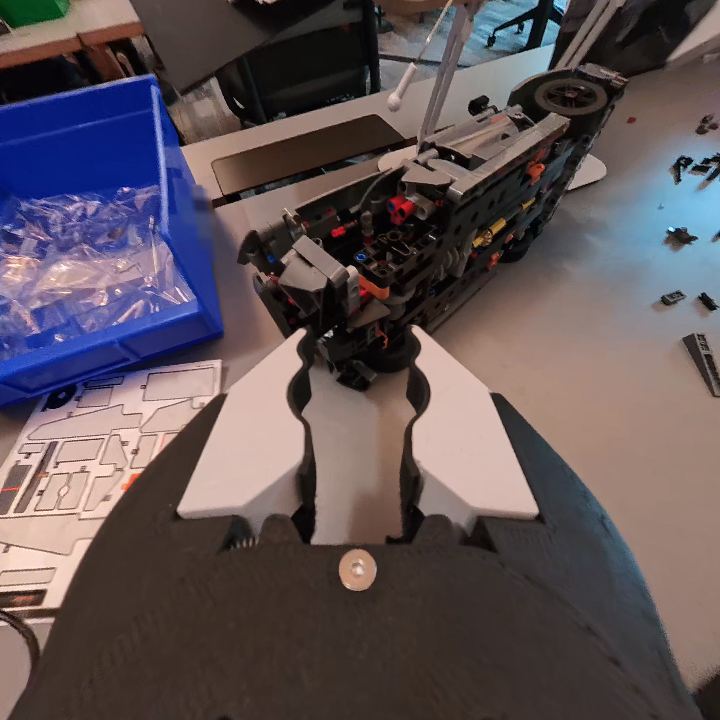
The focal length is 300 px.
Say which is more distant from the camera: pixel [520, 472] or pixel [382, 167].
Answer: pixel [382, 167]
Can you tell if pixel [220, 4] is more than 0.1 m away from the camera?
Answer: yes
What is the depth separation between pixel [83, 410] and pixel [350, 136], the farther of the two in meters?
Answer: 0.191 m
Need the closer of pixel [405, 414] and pixel [321, 317] to the camera.
Answer: pixel [321, 317]
How far does pixel [83, 410] sit from pixel [405, 414] in meters?
Answer: 0.249 m
Estimate the distance that separates pixel [321, 317] and pixel [220, 4]. In meters, please.
Answer: 0.205 m
